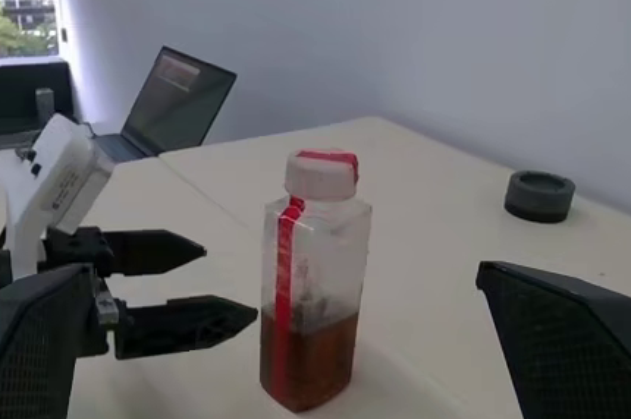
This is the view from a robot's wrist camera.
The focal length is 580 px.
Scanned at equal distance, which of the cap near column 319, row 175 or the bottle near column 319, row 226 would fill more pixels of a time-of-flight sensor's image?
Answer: the bottle
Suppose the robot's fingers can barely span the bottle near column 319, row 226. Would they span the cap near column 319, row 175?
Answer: yes
